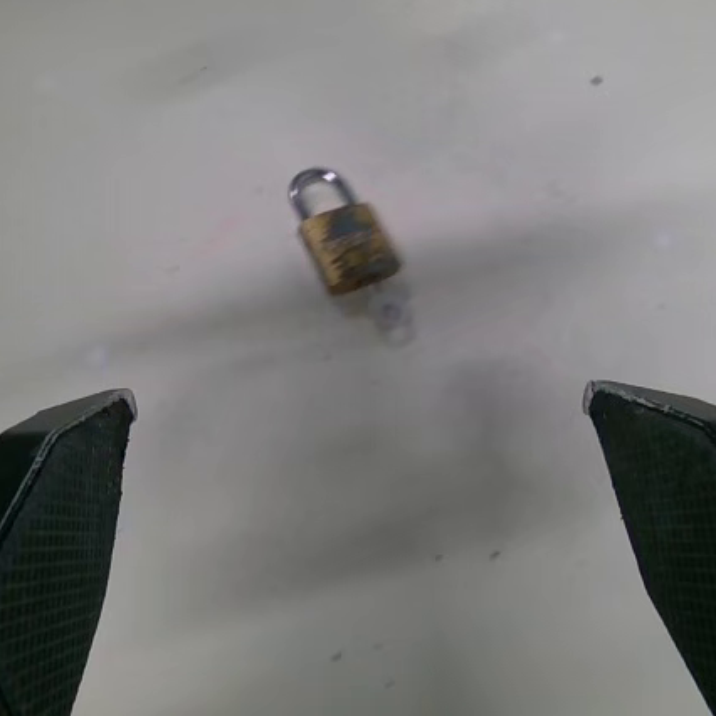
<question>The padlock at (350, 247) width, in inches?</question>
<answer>Maybe 0.9 in.</answer>
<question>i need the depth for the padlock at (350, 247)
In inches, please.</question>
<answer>I'd estimate 7.4 in.</answer>
